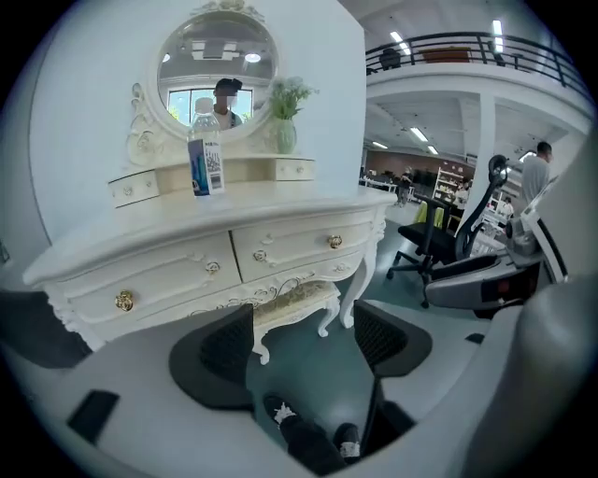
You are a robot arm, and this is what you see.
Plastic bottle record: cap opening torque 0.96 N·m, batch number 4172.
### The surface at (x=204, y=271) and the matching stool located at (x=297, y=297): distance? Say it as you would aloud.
thirty-three centimetres

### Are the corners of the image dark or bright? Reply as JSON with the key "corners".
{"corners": "dark"}

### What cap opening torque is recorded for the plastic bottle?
0.96 N·m

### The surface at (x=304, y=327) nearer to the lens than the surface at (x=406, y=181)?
yes

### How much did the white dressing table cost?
The photo can't show what the dressing table cost, so I can't tell.

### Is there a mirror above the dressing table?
Yes, there is.

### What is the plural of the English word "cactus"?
The plural of "cactus" is "cacti" or "cactuses".

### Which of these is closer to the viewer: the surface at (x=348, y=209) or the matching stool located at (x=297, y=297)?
the surface at (x=348, y=209)

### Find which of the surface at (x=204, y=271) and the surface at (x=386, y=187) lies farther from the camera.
the surface at (x=386, y=187)

